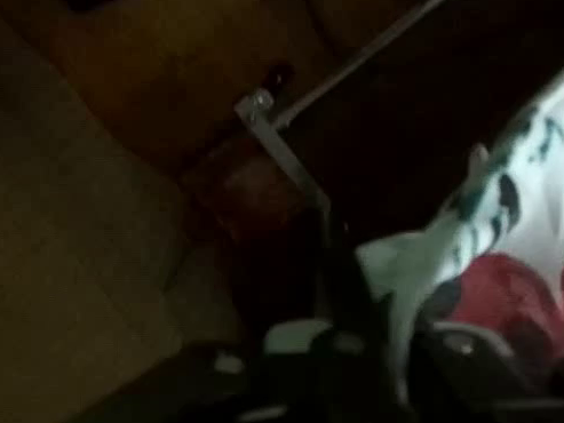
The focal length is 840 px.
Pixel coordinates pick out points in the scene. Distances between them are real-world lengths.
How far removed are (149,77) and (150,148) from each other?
103 mm

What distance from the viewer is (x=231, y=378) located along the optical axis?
0.398 ft

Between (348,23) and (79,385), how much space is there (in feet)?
2.005

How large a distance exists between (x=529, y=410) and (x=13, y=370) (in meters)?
0.725

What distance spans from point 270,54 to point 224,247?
0.965ft

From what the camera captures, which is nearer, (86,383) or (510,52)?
(86,383)

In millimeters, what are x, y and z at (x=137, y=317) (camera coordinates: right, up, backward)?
(-148, -108, -845)

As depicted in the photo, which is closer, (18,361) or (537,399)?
(537,399)

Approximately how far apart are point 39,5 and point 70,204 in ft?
1.231

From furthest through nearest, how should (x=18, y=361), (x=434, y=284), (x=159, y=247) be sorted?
(x=159, y=247) > (x=18, y=361) > (x=434, y=284)

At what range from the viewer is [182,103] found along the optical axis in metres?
1.164

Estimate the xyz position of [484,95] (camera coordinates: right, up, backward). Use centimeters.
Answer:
(27.4, 15.9, -118.4)

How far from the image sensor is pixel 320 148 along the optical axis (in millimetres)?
1174

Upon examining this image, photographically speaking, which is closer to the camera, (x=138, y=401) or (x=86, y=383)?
(x=138, y=401)

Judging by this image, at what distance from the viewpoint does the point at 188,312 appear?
3.322ft

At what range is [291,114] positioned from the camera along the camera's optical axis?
3.619 ft

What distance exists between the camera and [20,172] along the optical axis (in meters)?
0.789

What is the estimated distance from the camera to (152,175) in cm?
116.1

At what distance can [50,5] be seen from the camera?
1098 millimetres

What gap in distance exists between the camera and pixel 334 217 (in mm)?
1093

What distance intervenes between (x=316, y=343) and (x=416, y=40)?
1056 millimetres

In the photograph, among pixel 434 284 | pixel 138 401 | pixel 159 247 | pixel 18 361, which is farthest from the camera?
pixel 159 247

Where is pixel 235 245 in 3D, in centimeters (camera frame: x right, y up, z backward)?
(-7.2, -5.1, -125.2)
